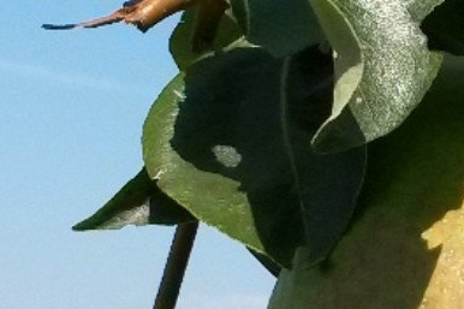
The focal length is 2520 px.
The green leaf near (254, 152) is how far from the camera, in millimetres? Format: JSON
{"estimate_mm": 411}
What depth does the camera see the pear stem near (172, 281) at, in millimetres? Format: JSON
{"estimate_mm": 450}
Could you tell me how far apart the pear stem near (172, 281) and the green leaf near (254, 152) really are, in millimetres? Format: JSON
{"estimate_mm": 46}
